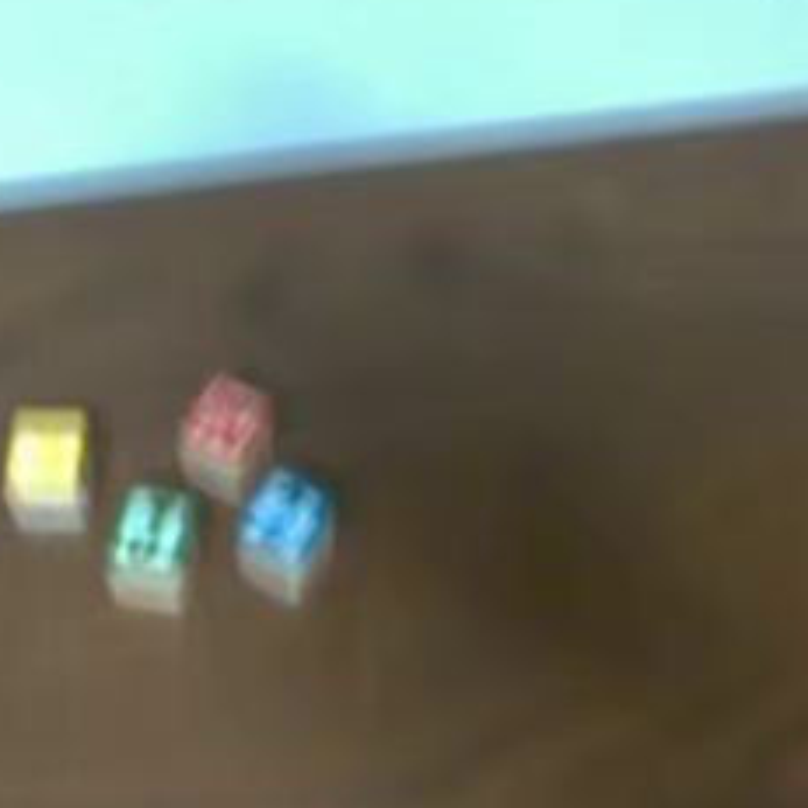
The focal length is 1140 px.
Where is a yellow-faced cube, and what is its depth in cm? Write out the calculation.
Pixel: (50, 424)
Opposite edges: (47, 407), (47, 529)
Apparent size = 529 - 407 = 122 px
Real size ~ 5.3 cm
Depth = focal length * real size / apparent size = 1140 * 5.3 / 122 = 49.5 cm
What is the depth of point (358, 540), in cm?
48.6
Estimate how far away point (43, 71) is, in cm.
56.2
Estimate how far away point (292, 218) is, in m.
0.610
